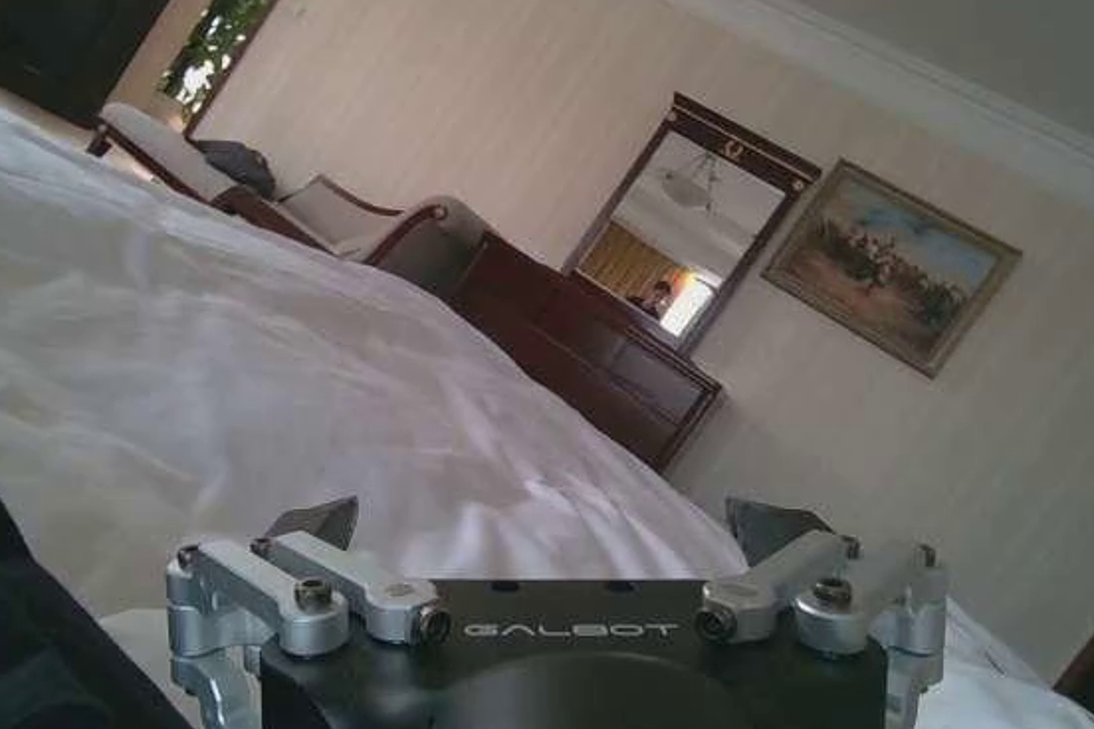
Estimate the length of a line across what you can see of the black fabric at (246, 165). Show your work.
Physical size ≈ 39.0 cm
Edge pixels: (205, 141), (274, 182)
Apparent size = √((274 − 205)² + (182 − 141)²) = 80 px
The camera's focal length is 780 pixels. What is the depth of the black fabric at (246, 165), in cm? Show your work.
Depth = focal length × physical size / apparent size = 780 × 39.0 / 80 = 380.2 cm
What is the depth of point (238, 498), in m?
0.397
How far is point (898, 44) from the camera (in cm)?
320.1
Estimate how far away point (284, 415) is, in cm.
50.4
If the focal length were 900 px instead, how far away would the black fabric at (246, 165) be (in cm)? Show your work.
Depth = focal length × physical size / apparent size = 900 × 39.0 / 80 = 438.8 cm
